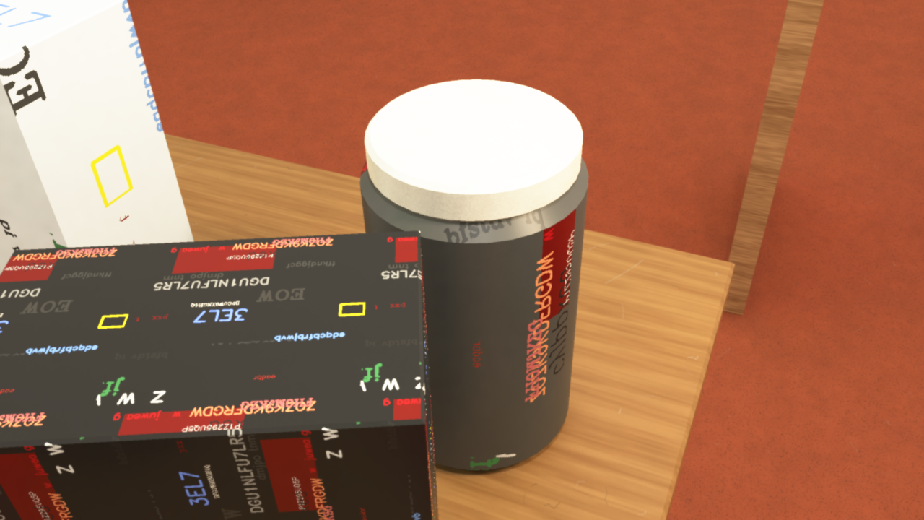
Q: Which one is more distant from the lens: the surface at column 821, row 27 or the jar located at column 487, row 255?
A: the surface at column 821, row 27
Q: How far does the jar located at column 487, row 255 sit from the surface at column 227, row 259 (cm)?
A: 10.6 centimetres
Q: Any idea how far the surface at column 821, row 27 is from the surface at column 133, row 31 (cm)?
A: 223.0 centimetres
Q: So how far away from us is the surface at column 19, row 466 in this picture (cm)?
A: 17.1 centimetres
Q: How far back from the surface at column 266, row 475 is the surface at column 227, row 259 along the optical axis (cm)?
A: 3.4 centimetres
